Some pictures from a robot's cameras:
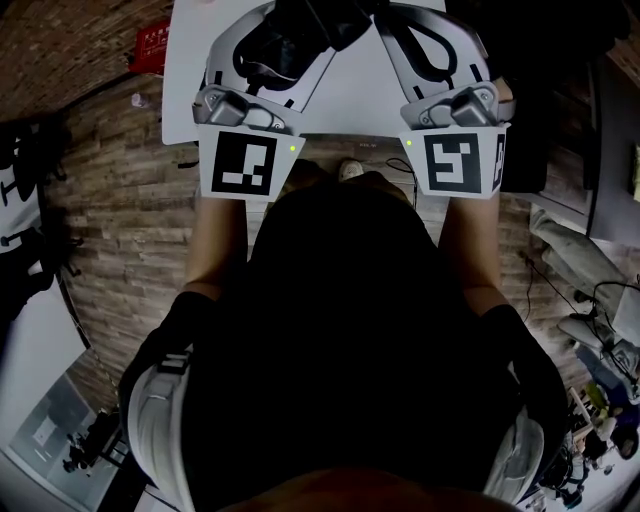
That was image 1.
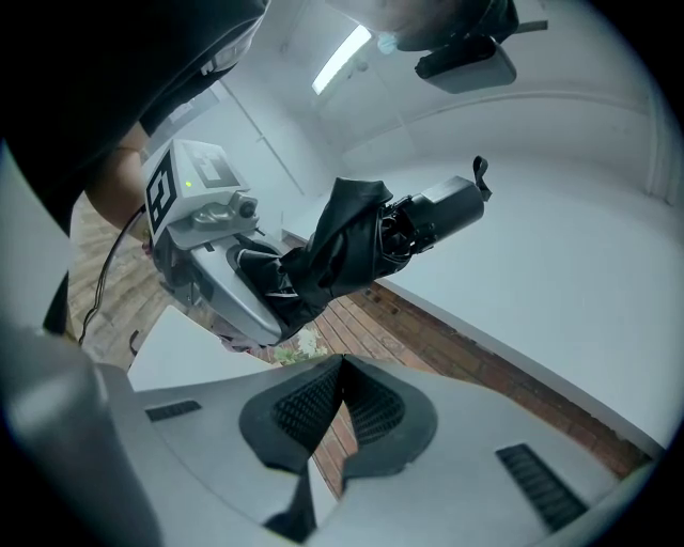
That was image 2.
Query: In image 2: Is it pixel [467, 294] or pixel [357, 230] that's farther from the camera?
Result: The more distant is pixel [467, 294].
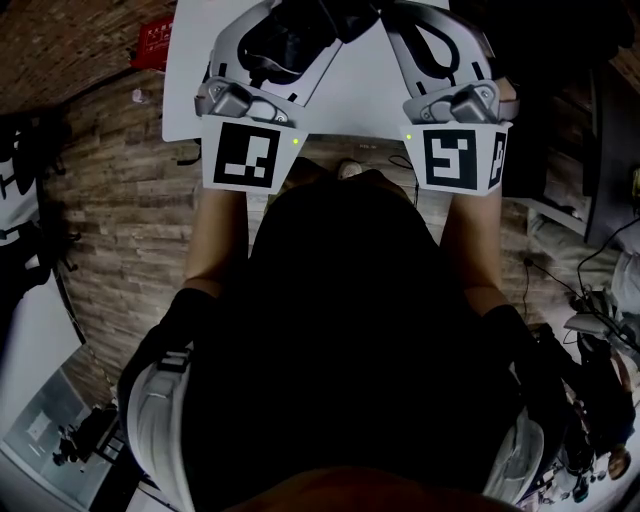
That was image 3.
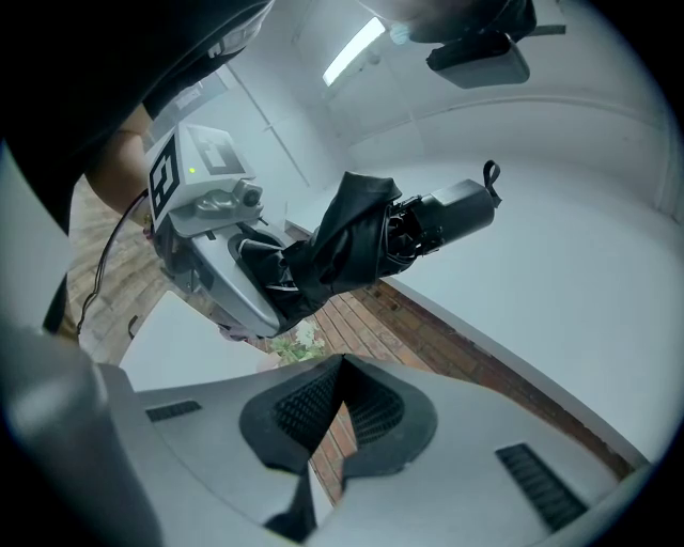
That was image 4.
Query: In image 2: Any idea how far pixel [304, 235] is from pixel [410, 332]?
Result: Just about 129.6 cm.
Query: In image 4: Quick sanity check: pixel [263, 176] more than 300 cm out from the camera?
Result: No
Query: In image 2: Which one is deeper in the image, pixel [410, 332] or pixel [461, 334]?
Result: Pixel [410, 332], I'd say.
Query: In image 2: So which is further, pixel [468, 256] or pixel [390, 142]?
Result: Pixel [390, 142] lies farther out.
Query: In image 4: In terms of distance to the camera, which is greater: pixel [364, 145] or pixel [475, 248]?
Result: Pixel [364, 145], by depth.
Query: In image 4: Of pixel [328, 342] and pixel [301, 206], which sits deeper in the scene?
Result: Pixel [301, 206], I'd say.
